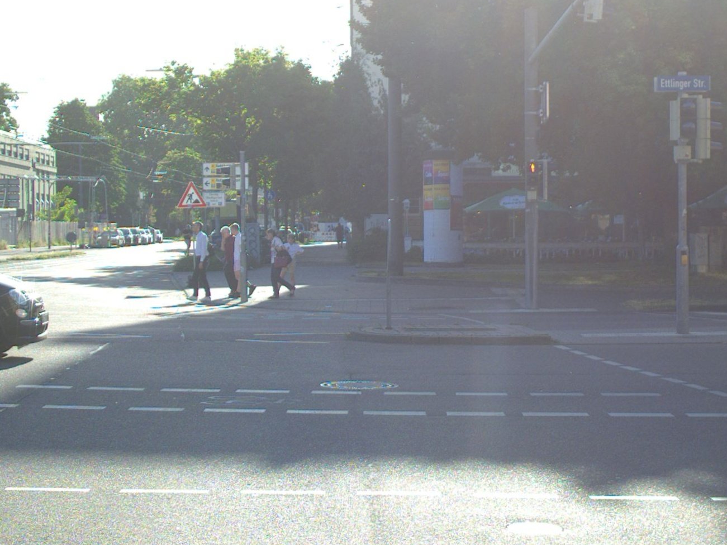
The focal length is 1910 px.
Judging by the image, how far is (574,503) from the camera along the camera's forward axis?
1124 cm

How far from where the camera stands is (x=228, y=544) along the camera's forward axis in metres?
9.54

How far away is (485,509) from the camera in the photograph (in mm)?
10972

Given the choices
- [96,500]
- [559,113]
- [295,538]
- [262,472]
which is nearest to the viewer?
[295,538]

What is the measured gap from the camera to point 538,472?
12.7 metres

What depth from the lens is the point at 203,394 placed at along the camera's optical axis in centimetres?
1795

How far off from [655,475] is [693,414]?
13.5ft

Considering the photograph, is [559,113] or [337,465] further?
[559,113]

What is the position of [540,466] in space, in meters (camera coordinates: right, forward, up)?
(1.20, 13.00, -1.31)

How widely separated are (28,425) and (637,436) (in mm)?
4793

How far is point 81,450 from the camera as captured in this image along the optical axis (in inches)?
535

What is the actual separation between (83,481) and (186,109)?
67529 mm

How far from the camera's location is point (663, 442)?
1457cm

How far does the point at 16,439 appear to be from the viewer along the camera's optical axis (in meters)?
14.0

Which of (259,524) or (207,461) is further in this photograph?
(207,461)

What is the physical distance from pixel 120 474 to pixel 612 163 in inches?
1568

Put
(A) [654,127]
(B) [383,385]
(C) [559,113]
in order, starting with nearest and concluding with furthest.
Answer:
(B) [383,385] < (C) [559,113] < (A) [654,127]

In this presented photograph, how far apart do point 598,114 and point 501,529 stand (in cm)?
3524

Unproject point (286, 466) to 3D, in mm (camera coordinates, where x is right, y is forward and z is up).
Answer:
(-515, 12851, -1292)

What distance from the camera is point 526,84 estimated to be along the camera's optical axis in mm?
48718

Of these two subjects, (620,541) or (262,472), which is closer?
(620,541)

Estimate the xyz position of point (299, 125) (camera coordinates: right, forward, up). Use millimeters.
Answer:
(-2526, 75780, 5776)

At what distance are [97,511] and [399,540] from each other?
1891mm
